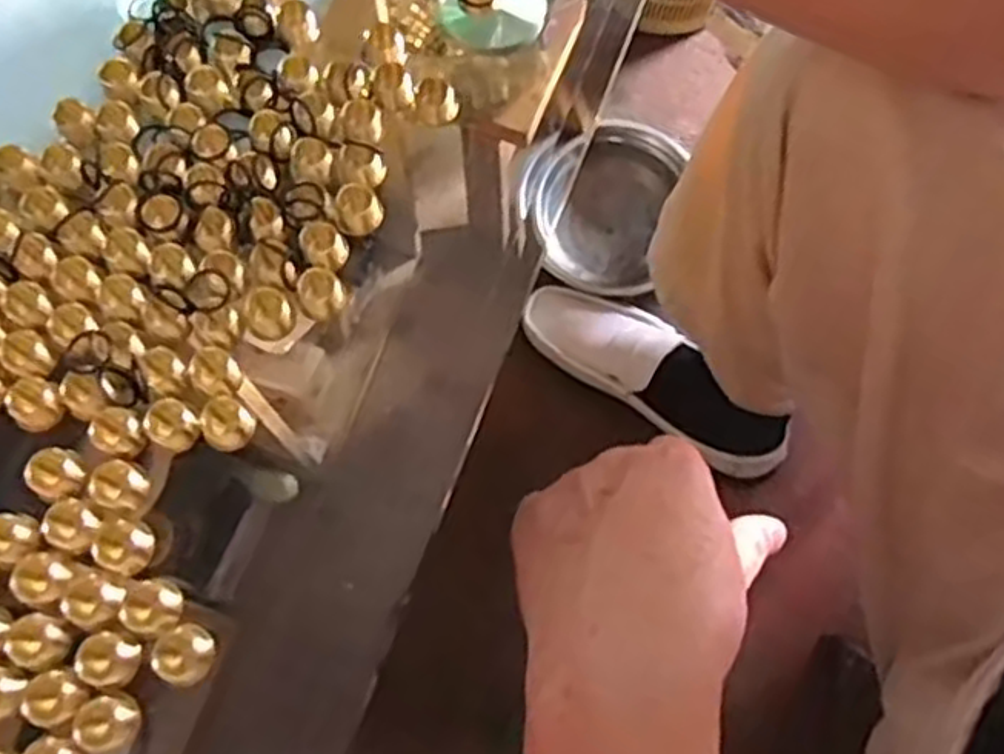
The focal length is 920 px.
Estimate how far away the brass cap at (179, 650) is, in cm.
34.1
